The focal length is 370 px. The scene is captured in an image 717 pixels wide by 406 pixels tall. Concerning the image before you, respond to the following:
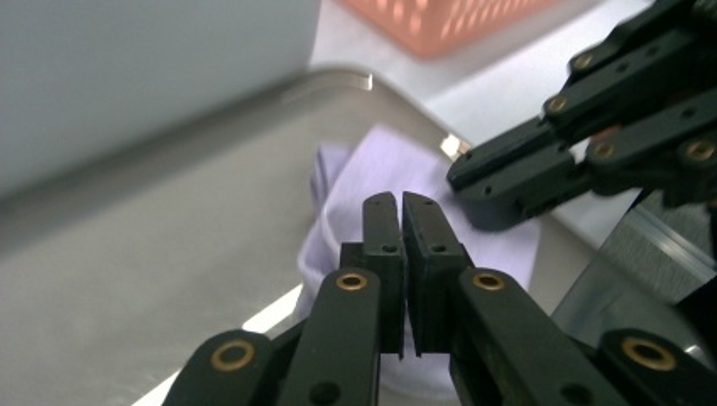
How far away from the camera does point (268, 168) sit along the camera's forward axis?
17.2cm

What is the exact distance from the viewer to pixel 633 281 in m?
0.17

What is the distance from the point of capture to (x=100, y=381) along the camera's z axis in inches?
4.47

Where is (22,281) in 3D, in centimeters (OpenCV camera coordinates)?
(-11.6, 2.7, 12.5)

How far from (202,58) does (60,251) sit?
3.61 inches

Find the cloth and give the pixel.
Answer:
(381, 166)

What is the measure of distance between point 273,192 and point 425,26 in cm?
14.5

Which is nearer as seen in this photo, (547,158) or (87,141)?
(547,158)

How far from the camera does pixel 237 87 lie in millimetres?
179

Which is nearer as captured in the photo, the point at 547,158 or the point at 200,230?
the point at 547,158

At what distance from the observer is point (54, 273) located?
0.13 m

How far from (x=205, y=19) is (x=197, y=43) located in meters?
0.01

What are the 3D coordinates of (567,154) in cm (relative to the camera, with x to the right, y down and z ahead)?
(6.7, -1.6, 11.7)

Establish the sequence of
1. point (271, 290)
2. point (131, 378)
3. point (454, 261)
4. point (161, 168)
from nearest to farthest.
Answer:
point (454, 261) < point (131, 378) < point (271, 290) < point (161, 168)

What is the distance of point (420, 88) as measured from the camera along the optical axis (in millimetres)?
230

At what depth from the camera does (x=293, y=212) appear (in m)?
0.16

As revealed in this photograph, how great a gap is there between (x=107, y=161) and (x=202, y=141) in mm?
39

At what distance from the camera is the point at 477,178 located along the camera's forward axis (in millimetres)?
134
